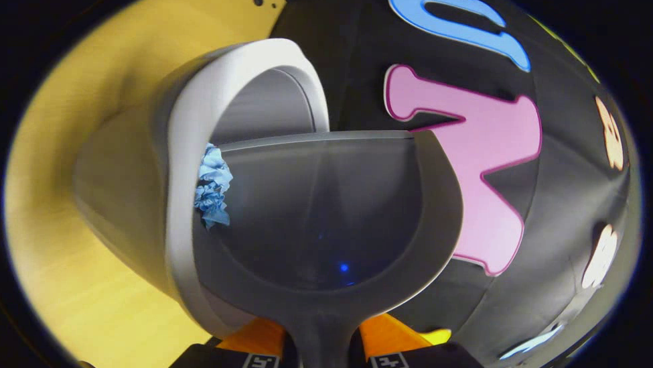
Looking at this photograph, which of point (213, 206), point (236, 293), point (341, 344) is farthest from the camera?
point (213, 206)

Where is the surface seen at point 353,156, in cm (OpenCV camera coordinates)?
(2.2, -2.5, 17.0)

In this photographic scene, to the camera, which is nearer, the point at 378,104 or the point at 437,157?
the point at 437,157

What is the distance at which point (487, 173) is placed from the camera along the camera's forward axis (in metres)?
0.235

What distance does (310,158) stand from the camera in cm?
17.1

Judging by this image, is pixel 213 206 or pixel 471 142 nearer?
pixel 213 206

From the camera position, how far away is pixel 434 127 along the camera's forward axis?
0.263 m

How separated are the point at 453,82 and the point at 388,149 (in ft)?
0.689

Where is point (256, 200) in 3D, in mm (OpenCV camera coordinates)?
(-54, 13, 158)

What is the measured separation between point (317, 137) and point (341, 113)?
0.509 feet

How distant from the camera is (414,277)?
111 mm

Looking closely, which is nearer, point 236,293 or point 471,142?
point 236,293

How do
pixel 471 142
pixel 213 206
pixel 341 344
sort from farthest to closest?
1. pixel 471 142
2. pixel 213 206
3. pixel 341 344

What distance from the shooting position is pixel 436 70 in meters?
0.252

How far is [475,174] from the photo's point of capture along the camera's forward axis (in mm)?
243

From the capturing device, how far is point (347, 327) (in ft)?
0.278

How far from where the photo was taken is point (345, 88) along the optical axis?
0.303m

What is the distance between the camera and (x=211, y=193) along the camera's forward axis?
0.149 m

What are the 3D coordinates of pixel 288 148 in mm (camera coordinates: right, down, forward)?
(-31, -34, 174)

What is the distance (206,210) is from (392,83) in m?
0.304

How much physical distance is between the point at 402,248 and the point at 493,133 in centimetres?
24.2

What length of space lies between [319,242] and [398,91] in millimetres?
267

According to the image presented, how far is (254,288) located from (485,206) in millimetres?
300
